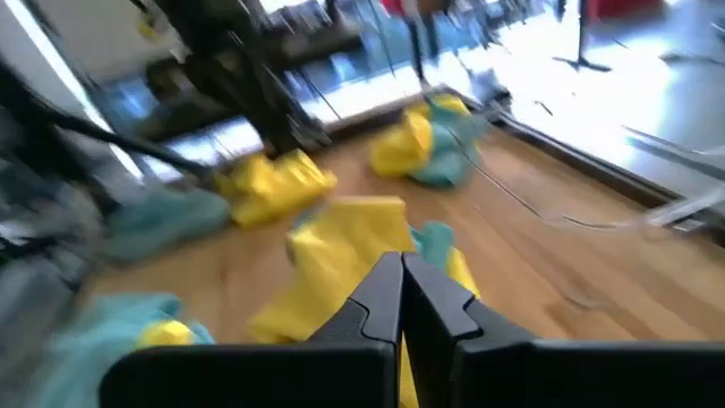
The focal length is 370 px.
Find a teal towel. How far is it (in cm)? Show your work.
Position in the image: (177, 215)
Opposite edges: (151, 192), (173, 245)
Apparent span = sqrt((173 - 151)^2 + (245 - 192)^2) = 57 px
Physical span: about 9.0 cm
Distance = focal length * physical span / apparent span = 370 * 9.0 / 57 = 58.4 cm
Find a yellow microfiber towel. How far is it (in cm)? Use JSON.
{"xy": [358, 228], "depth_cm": 38.0}
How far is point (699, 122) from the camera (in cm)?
199.3
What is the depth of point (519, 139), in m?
0.61
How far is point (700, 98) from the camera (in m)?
2.19
